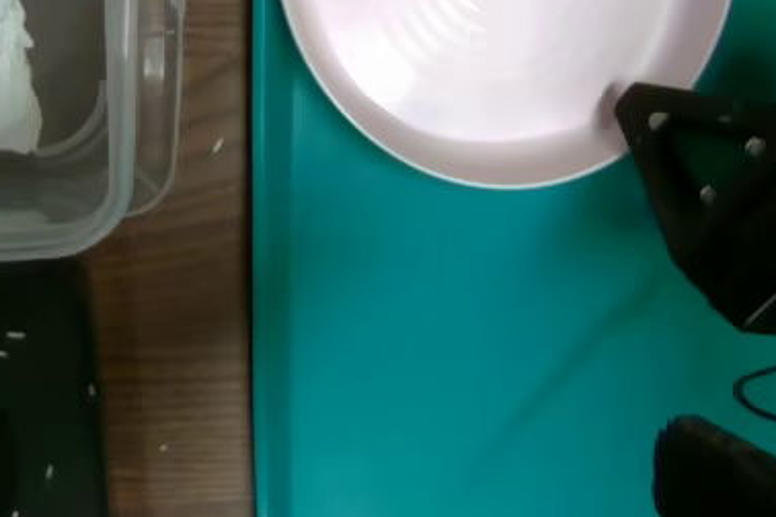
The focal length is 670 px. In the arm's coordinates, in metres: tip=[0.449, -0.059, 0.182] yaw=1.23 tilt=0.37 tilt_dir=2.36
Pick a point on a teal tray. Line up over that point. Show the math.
Teal tray: at (491, 339)
Going straight down, the gripper lands at: (264, 233)
Gap right in the picture ≈ 0.101 m
Gap up in the picture ≈ -0.050 m
Picture right, in the arm's axes = (cos(yaw), sin(yaw)) = (cos(1.23), sin(1.23)) = (0.334, 0.942)
Picture up, in the arm's axes = (-sin(yaw), cos(yaw)) = (-0.942, 0.334)
Move = gap right × picture right + gap up × picture up = 0.101 × (0.334, 0.942) + (-0.050) × (-0.942, 0.334) = (0.081, 0.078) m
Goal = tip + move = (0.449, -0.059) + (0.081, 0.078) = (0.530, 0.019) m
Distance to move = √(0.081² + 0.078²) = 0.112 m
Already lined up (within 0.02 m)? 0.112 ≥ 0.02, so no
